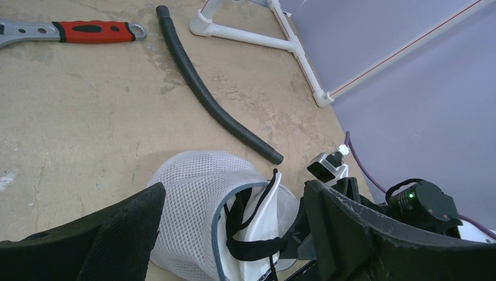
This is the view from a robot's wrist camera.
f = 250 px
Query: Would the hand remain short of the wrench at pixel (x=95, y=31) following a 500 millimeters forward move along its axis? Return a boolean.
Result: False
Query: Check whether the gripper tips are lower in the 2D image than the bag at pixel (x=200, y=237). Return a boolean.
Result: False.
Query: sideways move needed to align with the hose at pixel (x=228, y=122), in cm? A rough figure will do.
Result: Close to 4 centimeters to the left.
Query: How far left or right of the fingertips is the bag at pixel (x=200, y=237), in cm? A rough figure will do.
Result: Should be 4 centimeters to the left.
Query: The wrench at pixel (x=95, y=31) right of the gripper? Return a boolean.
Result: False
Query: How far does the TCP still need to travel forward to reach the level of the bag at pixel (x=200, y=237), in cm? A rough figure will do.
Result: 2 centimeters in the pointing direction.
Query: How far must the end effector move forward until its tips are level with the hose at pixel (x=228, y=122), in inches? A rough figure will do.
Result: The hose at pixel (x=228, y=122) is 10 inches ahead.
